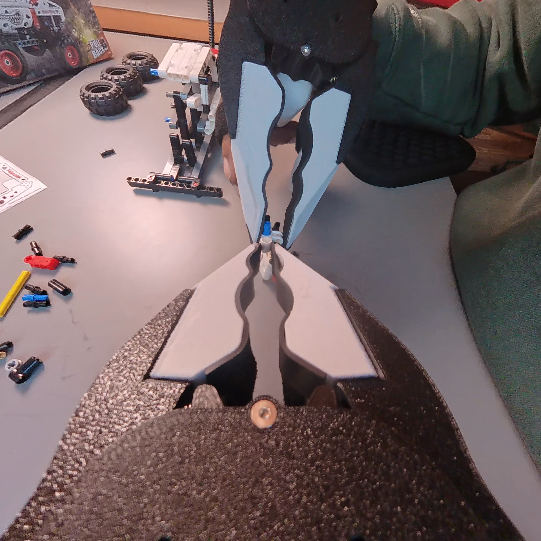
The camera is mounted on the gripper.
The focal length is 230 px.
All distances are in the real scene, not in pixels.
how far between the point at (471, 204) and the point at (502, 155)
2.06m
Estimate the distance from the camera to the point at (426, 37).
0.22m
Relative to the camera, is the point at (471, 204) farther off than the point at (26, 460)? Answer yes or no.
yes
